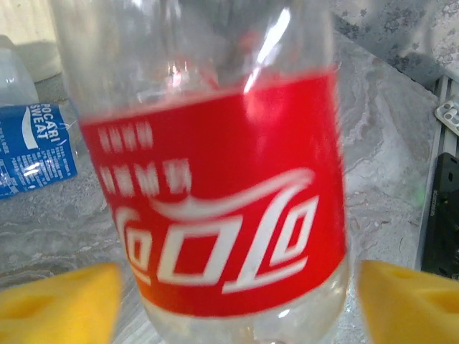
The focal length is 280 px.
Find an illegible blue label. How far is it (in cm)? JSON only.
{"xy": [36, 150], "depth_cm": 19.7}
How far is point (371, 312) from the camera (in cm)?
8.5
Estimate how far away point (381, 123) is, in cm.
40.7
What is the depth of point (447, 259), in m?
0.32
